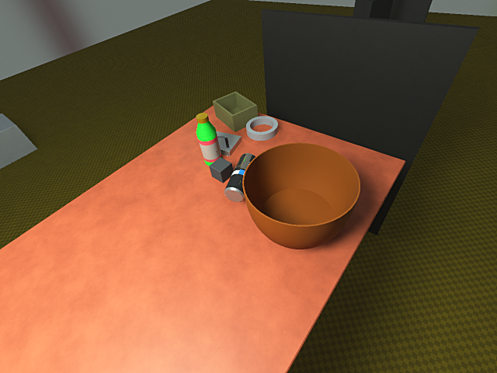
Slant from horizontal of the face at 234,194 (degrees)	89°
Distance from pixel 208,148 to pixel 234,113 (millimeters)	283 millimeters
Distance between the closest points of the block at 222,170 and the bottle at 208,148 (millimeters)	23 millimeters
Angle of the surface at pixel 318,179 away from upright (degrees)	18°
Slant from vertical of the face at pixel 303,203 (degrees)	90°
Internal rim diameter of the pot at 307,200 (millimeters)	218 millimeters
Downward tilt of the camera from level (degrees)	47°
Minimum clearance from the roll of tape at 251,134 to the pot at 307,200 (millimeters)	196 millimeters
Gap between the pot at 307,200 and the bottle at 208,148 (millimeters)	170 millimeters
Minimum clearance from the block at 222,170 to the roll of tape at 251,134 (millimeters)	150 millimeters
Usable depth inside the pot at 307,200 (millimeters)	123 millimeters
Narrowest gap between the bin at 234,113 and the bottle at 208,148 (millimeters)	117 millimeters
